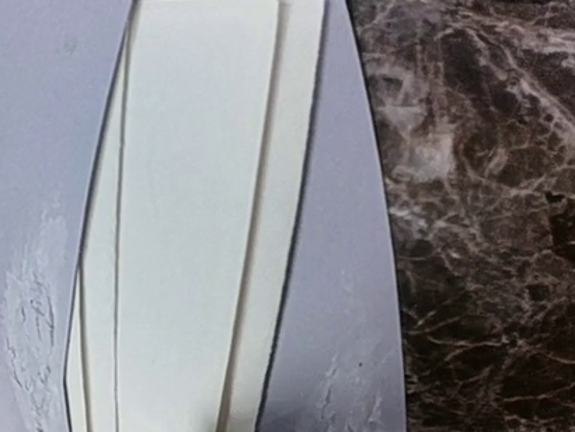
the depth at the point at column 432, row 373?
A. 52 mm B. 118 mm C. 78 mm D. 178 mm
C.
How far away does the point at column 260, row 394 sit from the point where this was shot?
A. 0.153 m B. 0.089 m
B.
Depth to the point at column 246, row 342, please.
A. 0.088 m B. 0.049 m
A.
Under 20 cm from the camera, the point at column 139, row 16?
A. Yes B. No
A.
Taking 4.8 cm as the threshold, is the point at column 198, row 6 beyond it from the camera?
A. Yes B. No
A.
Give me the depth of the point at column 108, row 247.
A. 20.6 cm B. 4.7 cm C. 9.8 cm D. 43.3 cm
C.
